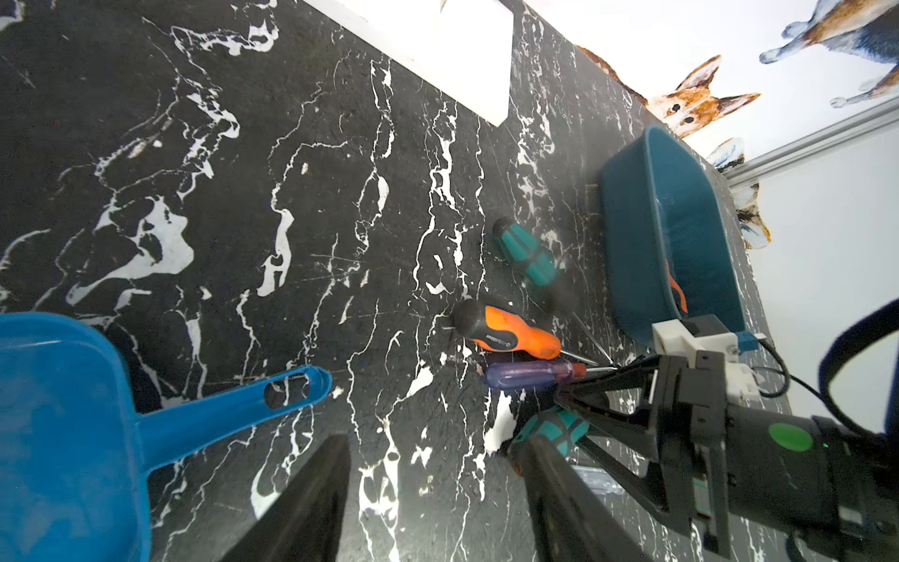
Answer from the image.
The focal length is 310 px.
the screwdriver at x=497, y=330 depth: 21.7 centimetres.
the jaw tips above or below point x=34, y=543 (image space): Above.
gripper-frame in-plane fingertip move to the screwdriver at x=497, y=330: Right 4.0 centimetres and down 4.2 centimetres.
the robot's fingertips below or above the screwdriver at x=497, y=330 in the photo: Below.
